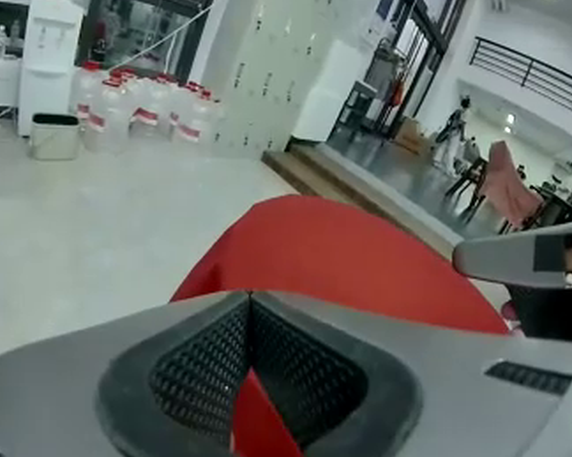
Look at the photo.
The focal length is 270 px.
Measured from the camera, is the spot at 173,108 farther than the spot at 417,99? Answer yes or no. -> no
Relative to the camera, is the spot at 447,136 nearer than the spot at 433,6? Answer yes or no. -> no
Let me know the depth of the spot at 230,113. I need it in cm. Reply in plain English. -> 180 centimetres.
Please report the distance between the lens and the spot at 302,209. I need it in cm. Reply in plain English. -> Around 46 centimetres.
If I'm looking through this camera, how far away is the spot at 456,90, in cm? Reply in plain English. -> It's roughly 572 centimetres from the lens.
